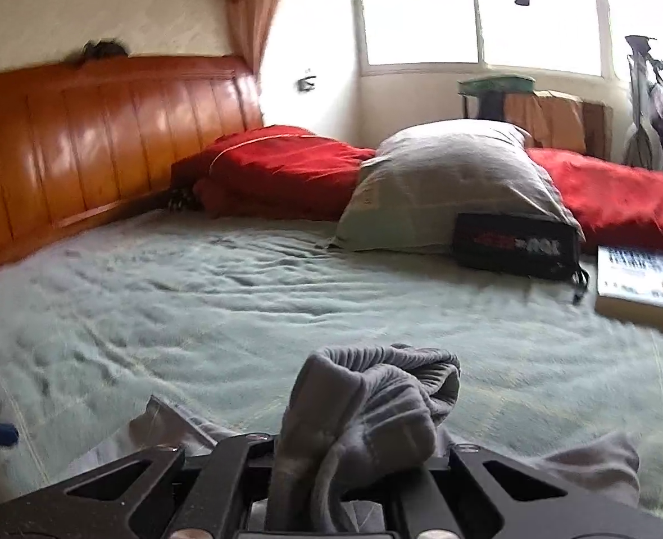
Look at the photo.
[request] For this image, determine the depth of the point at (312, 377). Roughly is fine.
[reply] roughly 9 cm
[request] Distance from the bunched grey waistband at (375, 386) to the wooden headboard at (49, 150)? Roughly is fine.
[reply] roughly 124 cm
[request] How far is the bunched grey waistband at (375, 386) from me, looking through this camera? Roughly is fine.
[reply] roughly 9 cm
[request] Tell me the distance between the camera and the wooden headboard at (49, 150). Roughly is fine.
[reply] roughly 96 cm
